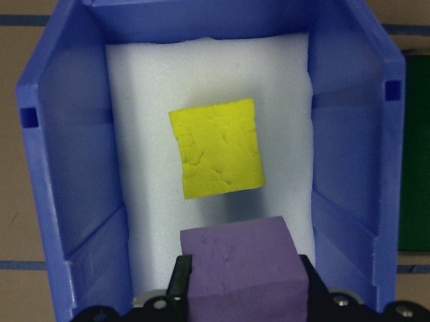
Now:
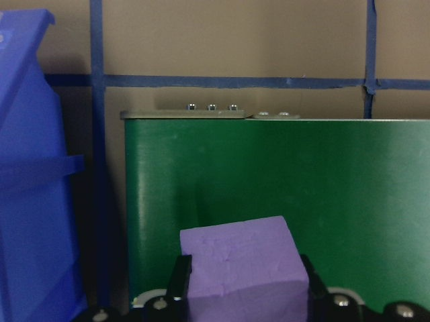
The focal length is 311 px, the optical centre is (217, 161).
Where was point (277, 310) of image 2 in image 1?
moved
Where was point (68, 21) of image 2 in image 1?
out of view
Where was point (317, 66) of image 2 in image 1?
out of view
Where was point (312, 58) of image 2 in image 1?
out of view
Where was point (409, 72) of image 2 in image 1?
out of view
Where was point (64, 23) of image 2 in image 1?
out of view
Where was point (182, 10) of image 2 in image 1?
out of view
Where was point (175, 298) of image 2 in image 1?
on the gripper
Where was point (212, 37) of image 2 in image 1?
out of view
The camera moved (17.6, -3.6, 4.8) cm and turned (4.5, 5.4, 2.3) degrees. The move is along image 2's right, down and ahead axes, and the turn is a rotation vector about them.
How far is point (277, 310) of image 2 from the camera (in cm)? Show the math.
Same point in image 1: it moved, so can't triangulate
Depth ~ 13.2 cm
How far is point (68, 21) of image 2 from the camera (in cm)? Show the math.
Same point in image 1: out of view, so can't triangulate
Depth ~ 25.4 cm
